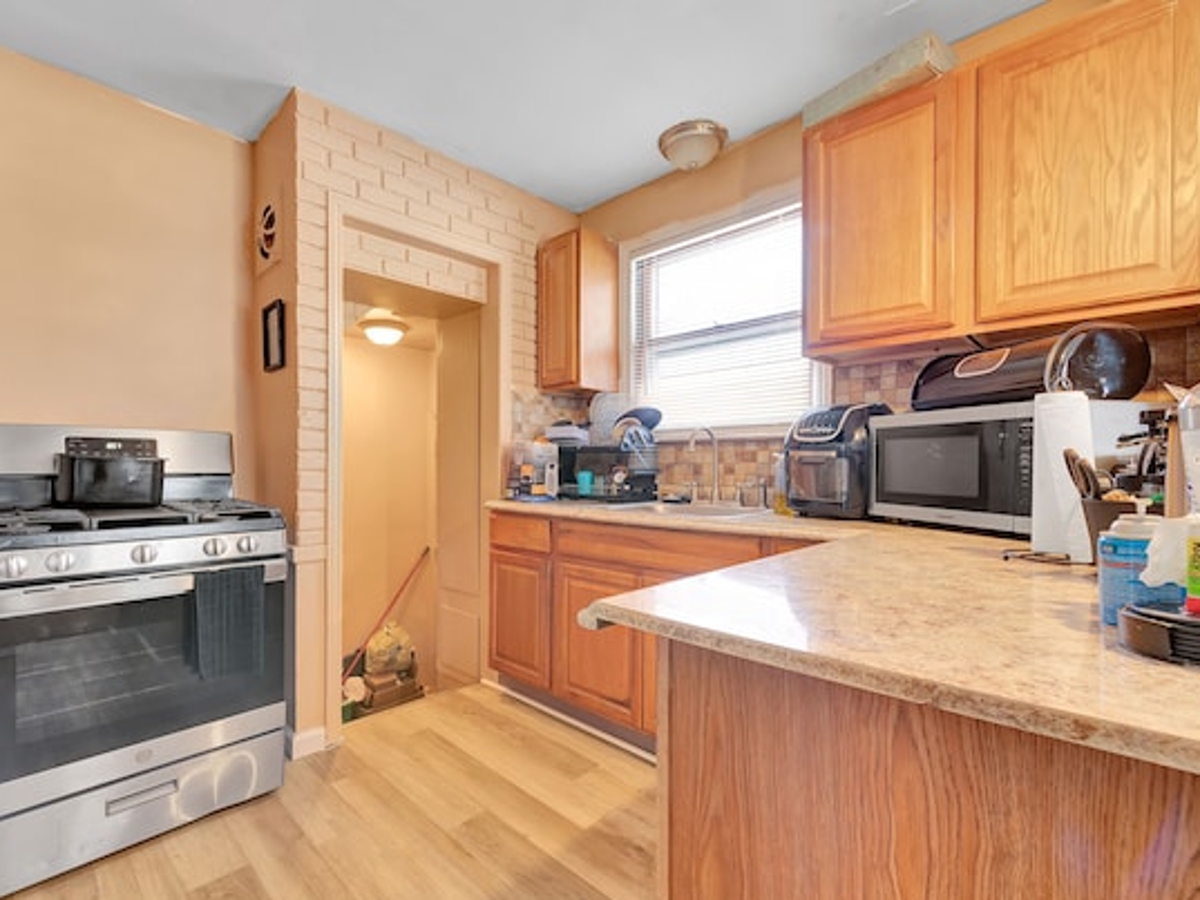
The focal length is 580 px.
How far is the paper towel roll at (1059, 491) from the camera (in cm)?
108.9
